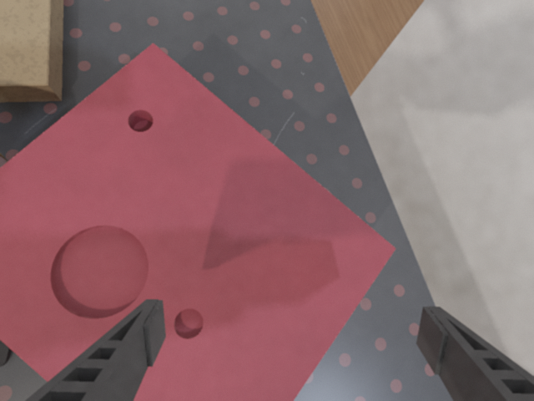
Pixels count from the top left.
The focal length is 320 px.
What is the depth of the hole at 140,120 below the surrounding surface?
1.3 centimeters
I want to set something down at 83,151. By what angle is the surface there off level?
0 degrees
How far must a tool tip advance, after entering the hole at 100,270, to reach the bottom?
0.5 centimeters
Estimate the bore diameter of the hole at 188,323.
1.5 centimeters
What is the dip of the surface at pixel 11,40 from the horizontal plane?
0 degrees
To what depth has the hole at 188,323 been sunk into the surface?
0.5 centimeters
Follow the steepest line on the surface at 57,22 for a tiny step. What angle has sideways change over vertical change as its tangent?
0 degrees
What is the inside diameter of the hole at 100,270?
4.7 centimeters
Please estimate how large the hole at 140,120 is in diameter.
1.4 centimeters
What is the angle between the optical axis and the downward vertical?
16 degrees
